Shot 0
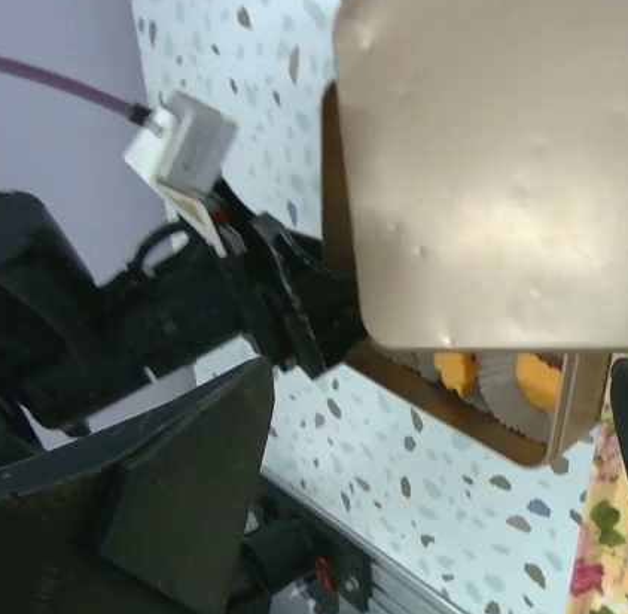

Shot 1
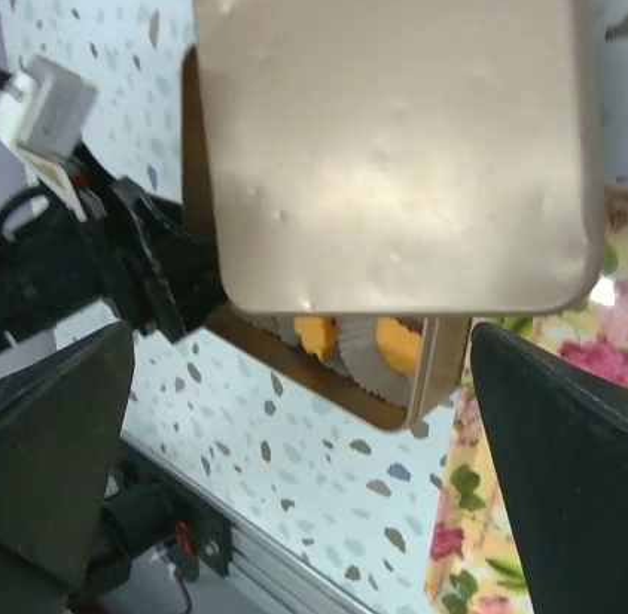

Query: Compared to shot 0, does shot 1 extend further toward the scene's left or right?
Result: Right
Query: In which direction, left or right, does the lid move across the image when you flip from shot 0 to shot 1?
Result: Left
